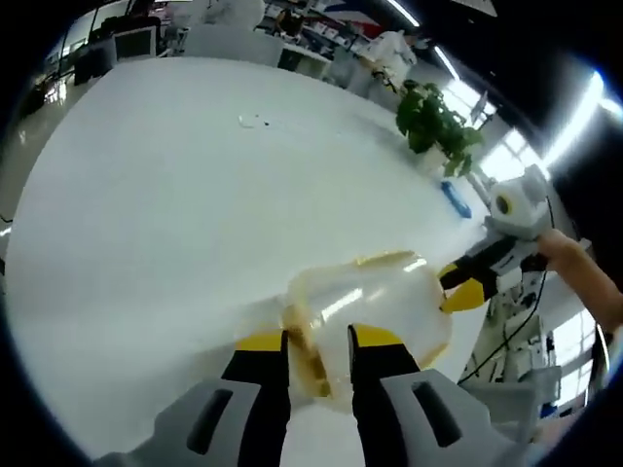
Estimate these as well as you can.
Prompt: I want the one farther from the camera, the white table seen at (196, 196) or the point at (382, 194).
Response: the point at (382, 194)

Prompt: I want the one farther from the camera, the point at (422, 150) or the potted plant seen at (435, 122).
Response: the point at (422, 150)

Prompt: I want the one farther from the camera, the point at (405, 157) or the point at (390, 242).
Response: the point at (405, 157)

